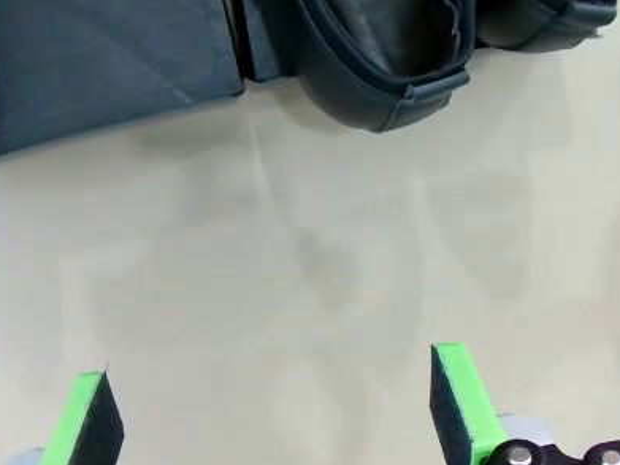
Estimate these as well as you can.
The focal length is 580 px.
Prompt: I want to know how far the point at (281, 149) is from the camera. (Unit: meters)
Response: 0.355

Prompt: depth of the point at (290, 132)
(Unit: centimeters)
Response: 35.4

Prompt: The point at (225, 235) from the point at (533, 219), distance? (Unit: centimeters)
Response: 20.7

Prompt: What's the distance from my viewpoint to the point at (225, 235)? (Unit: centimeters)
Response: 35.5

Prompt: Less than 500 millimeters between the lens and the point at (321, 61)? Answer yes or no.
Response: yes

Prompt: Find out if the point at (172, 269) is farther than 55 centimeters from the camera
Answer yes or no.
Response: no

